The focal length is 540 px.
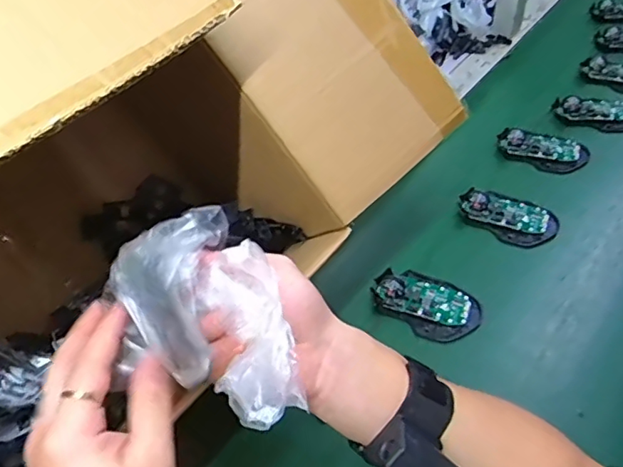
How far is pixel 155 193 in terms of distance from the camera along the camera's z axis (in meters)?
0.598

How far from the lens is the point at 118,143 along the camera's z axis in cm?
59.6

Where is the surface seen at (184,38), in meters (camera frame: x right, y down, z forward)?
(-0.085, -0.130, 0.359)

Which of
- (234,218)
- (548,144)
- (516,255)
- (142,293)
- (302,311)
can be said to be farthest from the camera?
(548,144)

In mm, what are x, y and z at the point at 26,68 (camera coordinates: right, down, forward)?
(-221, -128, 418)

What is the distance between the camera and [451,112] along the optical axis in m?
0.523

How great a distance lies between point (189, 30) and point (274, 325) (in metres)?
0.209

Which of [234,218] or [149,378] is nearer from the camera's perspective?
[149,378]

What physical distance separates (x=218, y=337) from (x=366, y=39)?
1.006 feet

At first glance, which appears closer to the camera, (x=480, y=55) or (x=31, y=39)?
(x=31, y=39)

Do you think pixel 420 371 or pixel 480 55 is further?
pixel 480 55

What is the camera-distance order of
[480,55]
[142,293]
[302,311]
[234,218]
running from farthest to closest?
[480,55] → [234,218] → [302,311] → [142,293]

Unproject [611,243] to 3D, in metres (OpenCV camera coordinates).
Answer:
(0.340, 0.012, 0.610)

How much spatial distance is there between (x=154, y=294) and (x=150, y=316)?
0.51 inches

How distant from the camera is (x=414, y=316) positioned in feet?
1.889

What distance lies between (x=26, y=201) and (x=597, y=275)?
1.999ft

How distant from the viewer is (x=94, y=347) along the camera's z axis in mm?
309

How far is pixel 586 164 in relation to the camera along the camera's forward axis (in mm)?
698

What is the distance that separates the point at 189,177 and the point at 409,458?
41.1 cm

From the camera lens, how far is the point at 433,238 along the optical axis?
0.686m

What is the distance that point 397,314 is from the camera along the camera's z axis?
58.2 cm

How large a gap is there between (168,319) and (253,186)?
27.4 cm

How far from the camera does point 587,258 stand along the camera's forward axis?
1.968ft
